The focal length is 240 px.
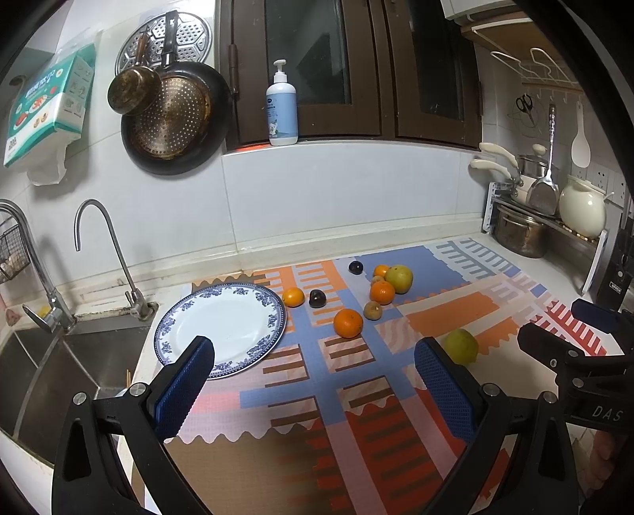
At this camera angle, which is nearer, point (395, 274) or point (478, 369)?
point (478, 369)

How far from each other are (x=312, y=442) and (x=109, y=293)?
56.0 centimetres

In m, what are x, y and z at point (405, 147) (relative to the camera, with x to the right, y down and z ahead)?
(0.206, -0.276, 0.476)

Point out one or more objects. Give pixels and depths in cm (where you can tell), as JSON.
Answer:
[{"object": "sink", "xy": [35, 376]}, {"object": "small brown fruit", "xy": [372, 309], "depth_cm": 34.6}, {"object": "blue-rimmed white plate", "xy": [222, 329], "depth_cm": 34.9}, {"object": "yellow-green apple", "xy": [399, 279], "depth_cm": 38.6}, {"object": "patterned mat", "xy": [317, 380], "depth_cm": 26.8}]

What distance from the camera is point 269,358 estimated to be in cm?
30.2

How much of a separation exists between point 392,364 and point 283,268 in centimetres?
30.0

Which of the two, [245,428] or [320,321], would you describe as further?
[320,321]

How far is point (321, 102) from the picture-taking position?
0.46 m

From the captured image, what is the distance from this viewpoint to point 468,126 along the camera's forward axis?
54.4cm

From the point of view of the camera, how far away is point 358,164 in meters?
0.47

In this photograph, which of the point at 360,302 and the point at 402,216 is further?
the point at 402,216

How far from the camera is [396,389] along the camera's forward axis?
24.5cm

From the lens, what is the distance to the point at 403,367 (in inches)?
10.70

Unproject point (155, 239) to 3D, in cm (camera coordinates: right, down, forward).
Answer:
(-33.8, -6.2, 43.8)

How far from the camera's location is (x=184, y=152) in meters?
0.35

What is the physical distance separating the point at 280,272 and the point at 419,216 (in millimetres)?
375

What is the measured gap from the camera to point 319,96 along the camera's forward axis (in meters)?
0.45

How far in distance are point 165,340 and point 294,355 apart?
8.05 inches
